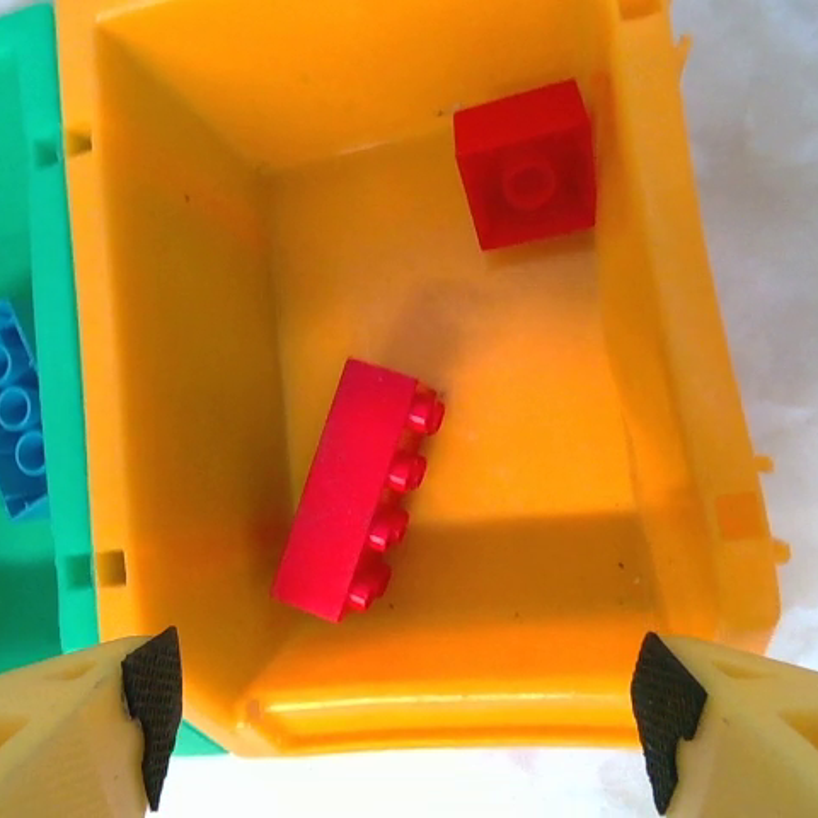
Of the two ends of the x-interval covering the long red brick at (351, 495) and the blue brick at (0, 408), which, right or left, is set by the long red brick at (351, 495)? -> right
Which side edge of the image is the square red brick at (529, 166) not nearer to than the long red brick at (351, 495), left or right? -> left
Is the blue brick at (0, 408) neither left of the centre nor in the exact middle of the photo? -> no
